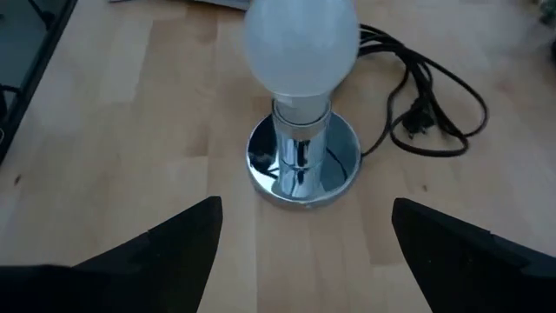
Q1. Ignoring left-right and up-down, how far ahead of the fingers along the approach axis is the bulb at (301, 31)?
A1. 4.7 centimetres.

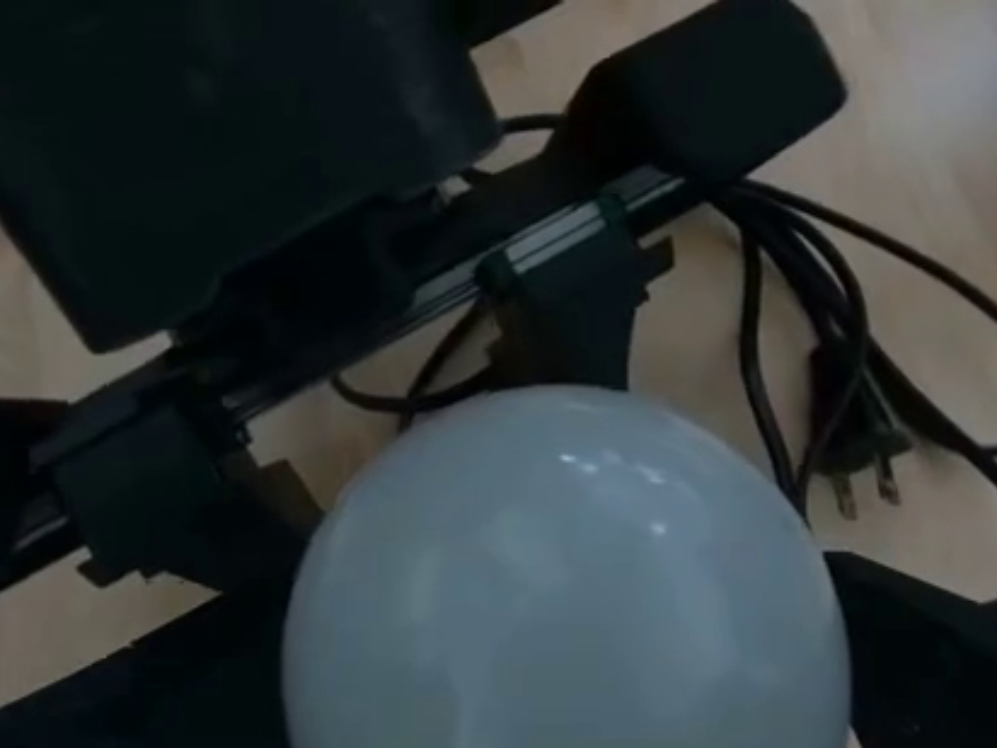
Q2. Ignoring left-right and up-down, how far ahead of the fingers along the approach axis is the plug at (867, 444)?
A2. 11.9 centimetres.

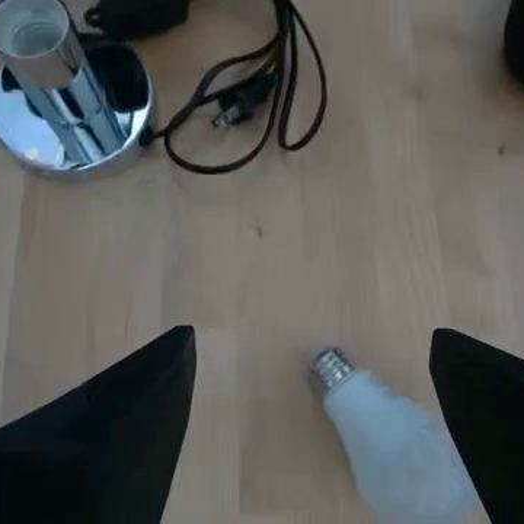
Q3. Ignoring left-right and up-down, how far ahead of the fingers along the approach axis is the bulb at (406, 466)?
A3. 7.2 centimetres.

